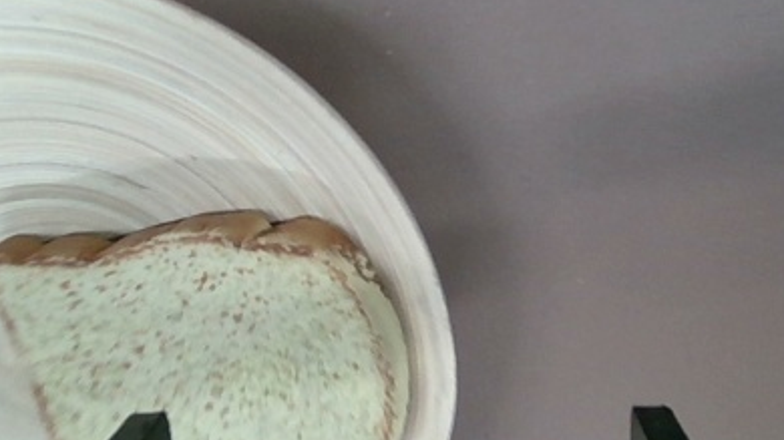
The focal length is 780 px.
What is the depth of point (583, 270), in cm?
31.0
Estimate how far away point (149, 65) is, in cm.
24.0
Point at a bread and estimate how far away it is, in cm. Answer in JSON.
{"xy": [198, 358], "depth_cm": 26.8}
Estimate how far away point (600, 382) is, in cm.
32.5
